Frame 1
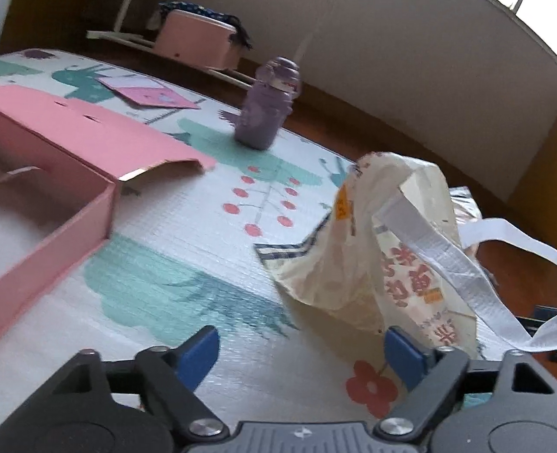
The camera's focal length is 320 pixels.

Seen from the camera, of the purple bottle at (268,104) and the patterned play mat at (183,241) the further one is the purple bottle.
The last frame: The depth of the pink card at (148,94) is 67 centimetres.
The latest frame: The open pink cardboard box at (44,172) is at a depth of 27 centimetres.
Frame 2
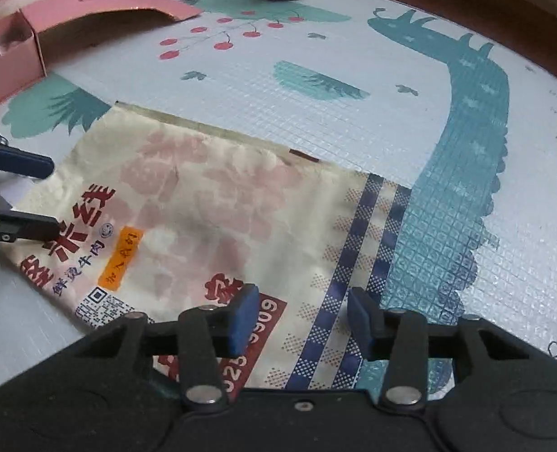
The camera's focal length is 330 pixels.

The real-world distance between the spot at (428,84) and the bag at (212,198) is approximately 28 centimetres.
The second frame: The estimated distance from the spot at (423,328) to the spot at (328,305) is 9 centimetres.
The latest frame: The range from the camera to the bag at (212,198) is 21 centimetres.
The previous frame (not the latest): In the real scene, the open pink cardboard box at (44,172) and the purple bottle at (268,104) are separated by 43 centimetres, point to point.
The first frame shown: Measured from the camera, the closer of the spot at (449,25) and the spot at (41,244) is the spot at (41,244).
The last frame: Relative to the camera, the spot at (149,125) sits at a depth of 25 centimetres.
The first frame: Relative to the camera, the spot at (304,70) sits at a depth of 140 centimetres.
